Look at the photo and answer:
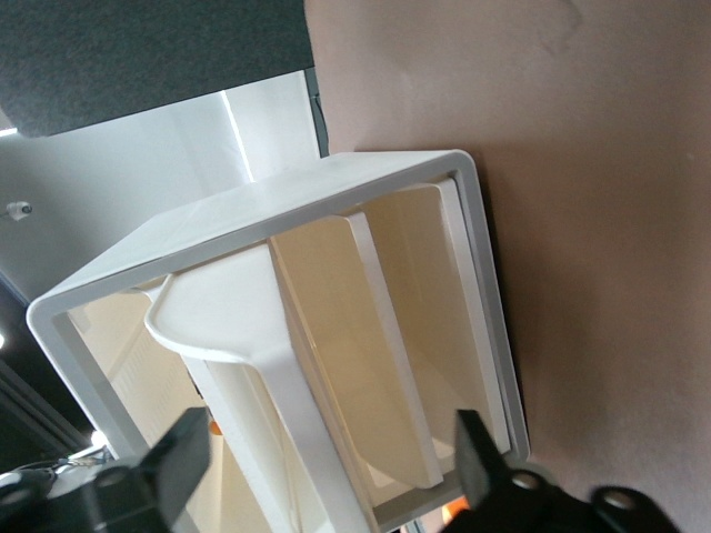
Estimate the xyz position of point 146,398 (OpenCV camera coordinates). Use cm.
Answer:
(-16.4, 9.8, 33.0)

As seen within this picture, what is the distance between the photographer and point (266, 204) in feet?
1.047

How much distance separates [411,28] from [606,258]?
23.1cm

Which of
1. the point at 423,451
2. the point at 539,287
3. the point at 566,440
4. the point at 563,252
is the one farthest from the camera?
the point at 423,451

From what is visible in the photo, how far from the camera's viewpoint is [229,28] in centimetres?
238.7

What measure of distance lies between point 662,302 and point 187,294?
0.234 meters

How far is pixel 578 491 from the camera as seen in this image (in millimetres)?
316

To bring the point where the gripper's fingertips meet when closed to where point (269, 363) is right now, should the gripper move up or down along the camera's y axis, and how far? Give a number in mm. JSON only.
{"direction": "up", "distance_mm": 24}

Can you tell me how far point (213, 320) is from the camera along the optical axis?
0.205 meters

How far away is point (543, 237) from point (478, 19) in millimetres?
133

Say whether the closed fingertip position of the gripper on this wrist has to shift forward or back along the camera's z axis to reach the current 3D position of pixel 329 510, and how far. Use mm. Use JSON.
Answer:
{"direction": "forward", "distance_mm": 45}

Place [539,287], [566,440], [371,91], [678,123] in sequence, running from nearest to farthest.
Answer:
[678,123] → [539,287] → [566,440] → [371,91]

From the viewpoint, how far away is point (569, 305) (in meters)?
0.255

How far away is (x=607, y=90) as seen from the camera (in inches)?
7.16

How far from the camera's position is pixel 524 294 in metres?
0.300

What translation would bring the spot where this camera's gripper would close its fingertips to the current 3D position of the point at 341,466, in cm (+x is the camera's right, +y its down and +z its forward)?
(0.2, 2.9, 3.6)

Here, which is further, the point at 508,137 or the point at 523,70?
the point at 508,137

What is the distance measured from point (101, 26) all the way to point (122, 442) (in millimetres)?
2581

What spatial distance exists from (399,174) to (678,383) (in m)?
0.185

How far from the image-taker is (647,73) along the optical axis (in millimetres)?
162

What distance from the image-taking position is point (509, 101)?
24.6cm

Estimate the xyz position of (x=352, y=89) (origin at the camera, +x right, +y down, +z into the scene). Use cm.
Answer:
(-0.8, -22.0, 52.0)

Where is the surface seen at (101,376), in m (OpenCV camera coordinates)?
(-0.169, 0.069, 0.280)

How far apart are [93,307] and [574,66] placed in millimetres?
324

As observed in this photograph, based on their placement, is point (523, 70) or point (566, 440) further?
point (566, 440)

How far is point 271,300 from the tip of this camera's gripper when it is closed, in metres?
0.075
